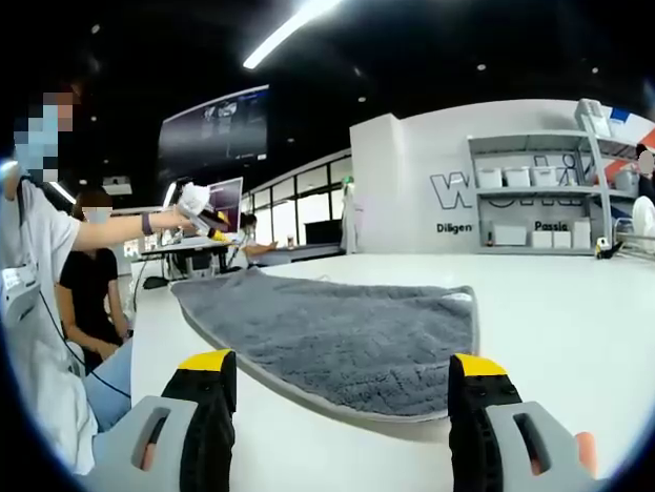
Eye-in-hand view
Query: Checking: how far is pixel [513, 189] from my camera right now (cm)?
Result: 148.0 cm
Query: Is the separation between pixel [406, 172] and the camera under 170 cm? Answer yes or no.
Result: no
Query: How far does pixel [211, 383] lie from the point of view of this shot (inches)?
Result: 2.6 in
